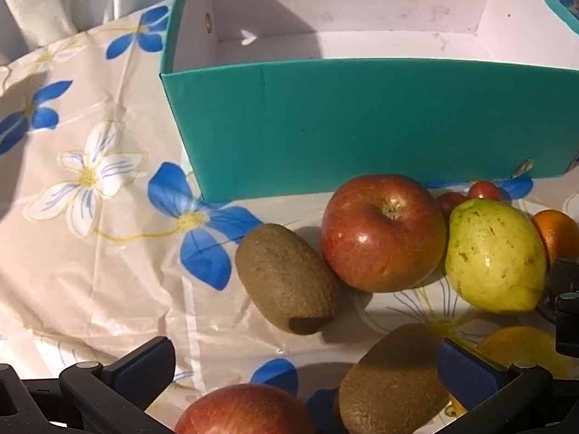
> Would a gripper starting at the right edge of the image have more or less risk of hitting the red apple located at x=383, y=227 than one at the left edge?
more
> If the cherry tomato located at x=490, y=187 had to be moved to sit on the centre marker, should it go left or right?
left
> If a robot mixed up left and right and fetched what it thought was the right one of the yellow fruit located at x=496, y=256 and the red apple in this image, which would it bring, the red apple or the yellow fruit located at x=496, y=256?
the red apple
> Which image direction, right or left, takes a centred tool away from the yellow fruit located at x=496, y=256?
left
